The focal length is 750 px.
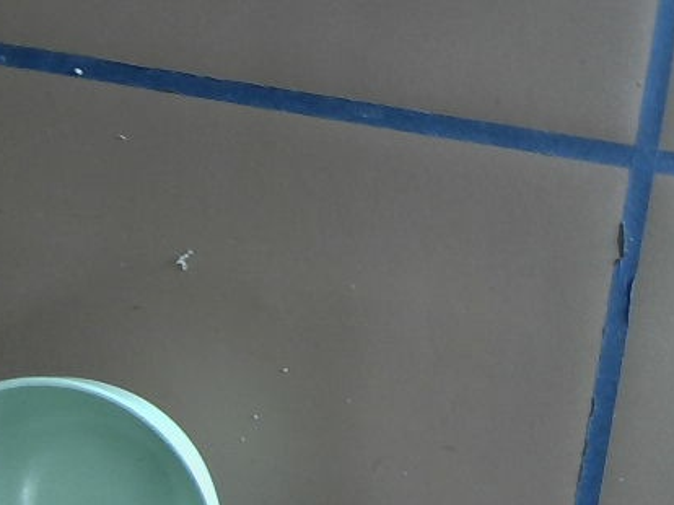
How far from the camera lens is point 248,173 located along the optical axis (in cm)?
32.7

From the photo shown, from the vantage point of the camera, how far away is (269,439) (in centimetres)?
33.4

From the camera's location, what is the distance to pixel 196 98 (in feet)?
1.072

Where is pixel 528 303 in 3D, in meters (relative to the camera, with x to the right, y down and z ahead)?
(0.082, 0.022, 0.321)

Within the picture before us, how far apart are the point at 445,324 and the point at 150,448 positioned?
0.134 metres

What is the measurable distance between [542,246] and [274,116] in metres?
0.128

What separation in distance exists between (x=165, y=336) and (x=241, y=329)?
34mm

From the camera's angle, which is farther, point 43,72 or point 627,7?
point 43,72

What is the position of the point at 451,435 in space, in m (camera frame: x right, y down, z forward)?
(0.049, 0.079, 0.327)

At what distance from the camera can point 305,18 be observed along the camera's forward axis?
321 millimetres

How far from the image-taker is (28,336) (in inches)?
13.36

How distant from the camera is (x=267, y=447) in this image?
334 mm

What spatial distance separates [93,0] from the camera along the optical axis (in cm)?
32.7

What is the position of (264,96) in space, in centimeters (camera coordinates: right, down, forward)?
(-3.1, -6.7, 32.4)

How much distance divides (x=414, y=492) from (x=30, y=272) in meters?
0.193

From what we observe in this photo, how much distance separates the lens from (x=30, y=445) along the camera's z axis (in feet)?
1.066

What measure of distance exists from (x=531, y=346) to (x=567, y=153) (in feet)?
0.274

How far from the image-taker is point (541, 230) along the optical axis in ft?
1.045

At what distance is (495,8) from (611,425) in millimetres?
185
